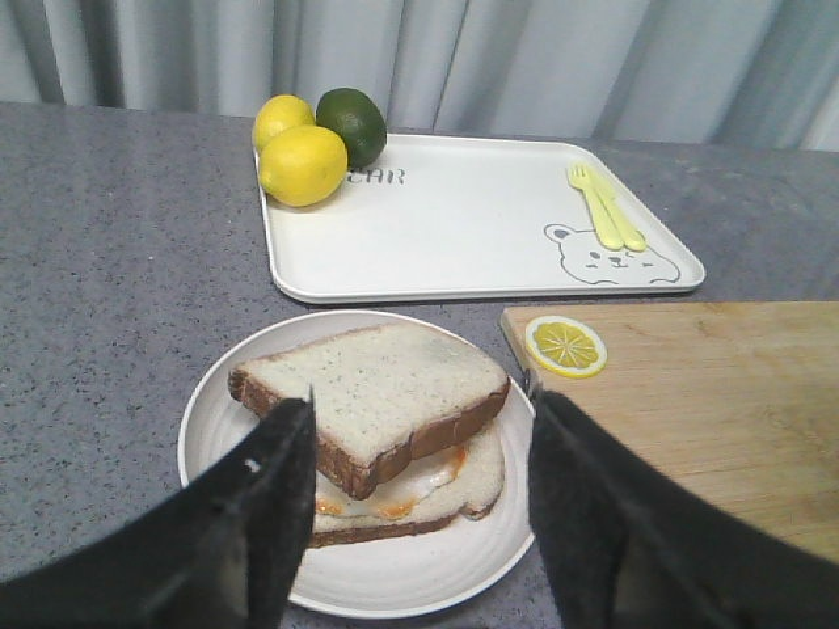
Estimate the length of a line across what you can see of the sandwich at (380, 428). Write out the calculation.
Real size ≈ 12.3 cm
Endpoints: (354, 330), (409, 534)
Size in the image = √((409 - 354)² + (534 - 330)²) = 211 px
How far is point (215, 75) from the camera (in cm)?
67.9
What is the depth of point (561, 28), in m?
0.763
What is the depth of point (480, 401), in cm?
34.2
